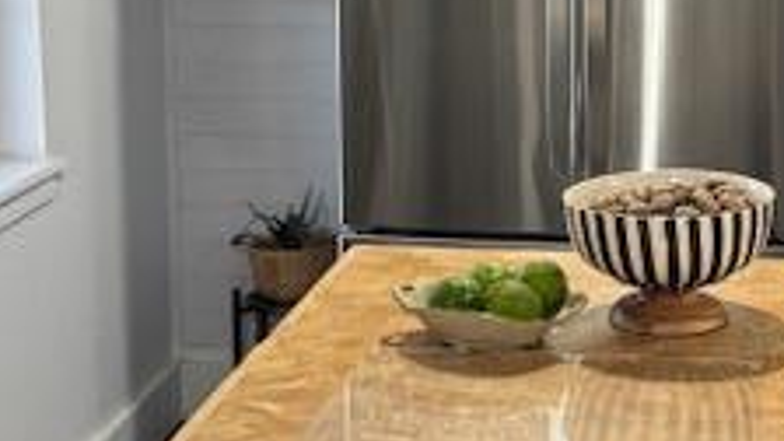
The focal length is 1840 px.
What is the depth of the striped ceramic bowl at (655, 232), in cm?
200.2
